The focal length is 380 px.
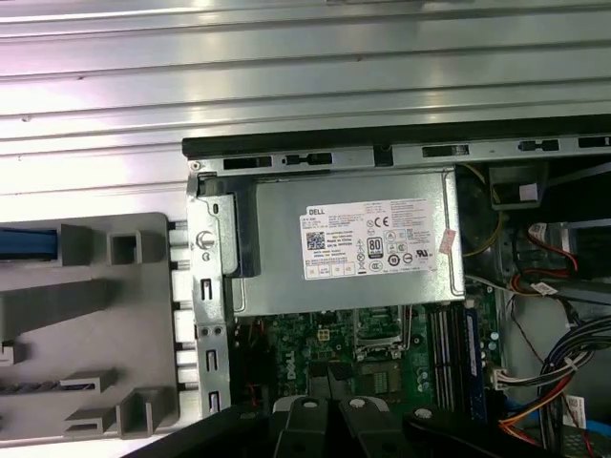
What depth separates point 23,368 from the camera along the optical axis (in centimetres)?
35.8

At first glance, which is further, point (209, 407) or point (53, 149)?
point (53, 149)

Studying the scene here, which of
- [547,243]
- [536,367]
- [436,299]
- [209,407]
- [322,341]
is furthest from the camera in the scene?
[536,367]

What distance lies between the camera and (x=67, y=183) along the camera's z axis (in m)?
0.374

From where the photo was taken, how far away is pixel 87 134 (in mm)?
376

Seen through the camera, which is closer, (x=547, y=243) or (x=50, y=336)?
(x=547, y=243)

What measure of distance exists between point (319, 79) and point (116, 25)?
0.213m

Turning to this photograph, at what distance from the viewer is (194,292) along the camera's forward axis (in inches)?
8.03

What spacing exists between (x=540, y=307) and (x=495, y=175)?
231 millimetres

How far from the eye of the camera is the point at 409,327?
36.0 cm

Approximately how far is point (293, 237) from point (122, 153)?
24.9 centimetres

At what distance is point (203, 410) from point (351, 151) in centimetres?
16.1

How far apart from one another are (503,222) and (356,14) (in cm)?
25.4

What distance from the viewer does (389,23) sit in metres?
0.386

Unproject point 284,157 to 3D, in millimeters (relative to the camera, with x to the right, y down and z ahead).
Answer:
(-11, -43, 212)

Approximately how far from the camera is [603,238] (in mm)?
265

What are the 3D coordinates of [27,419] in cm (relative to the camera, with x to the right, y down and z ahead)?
(-26.5, 17.7, 35.8)

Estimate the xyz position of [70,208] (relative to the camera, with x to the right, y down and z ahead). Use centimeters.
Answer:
(-23.2, -2.6, 37.3)

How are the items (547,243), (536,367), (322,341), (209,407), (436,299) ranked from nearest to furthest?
1. (209,407)
2. (436,299)
3. (547,243)
4. (322,341)
5. (536,367)

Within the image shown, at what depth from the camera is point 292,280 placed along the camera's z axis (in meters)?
0.219

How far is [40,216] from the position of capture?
14.63 inches

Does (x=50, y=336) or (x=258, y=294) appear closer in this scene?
(x=258, y=294)

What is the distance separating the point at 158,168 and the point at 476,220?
32.1 centimetres
